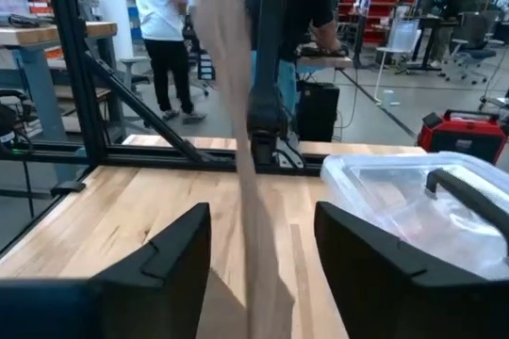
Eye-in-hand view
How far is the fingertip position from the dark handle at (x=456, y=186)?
9.1in

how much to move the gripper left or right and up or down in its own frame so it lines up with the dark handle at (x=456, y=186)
right: 7.0in, then down: 2.0in

